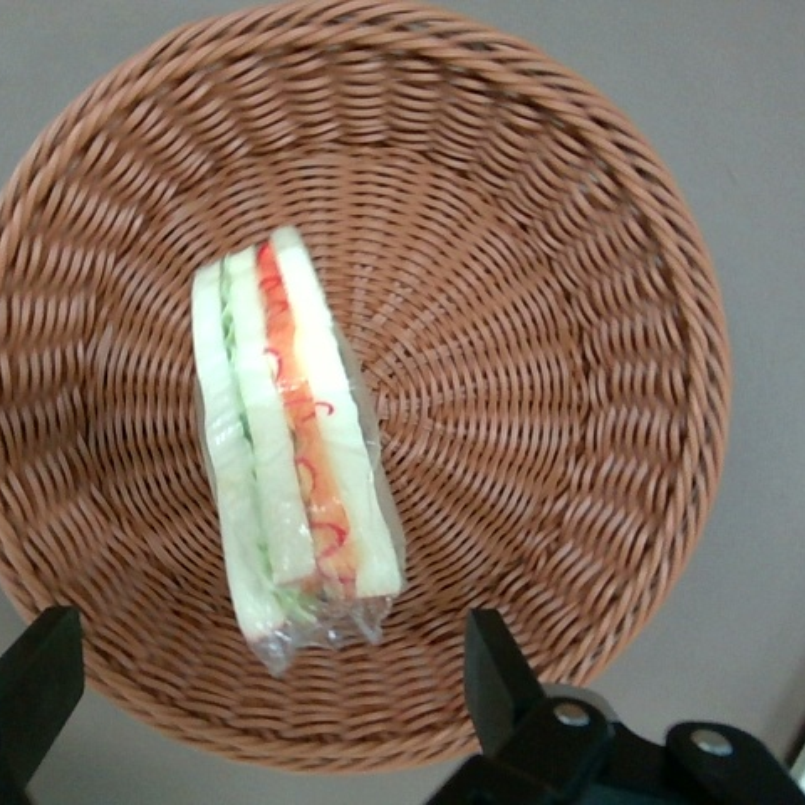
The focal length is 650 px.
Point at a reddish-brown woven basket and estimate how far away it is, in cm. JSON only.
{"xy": [524, 252], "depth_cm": 27.7}
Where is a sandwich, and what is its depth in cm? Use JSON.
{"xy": [290, 445], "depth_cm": 19.9}
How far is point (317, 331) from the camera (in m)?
0.218
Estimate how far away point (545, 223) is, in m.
0.267
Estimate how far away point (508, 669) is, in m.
0.119
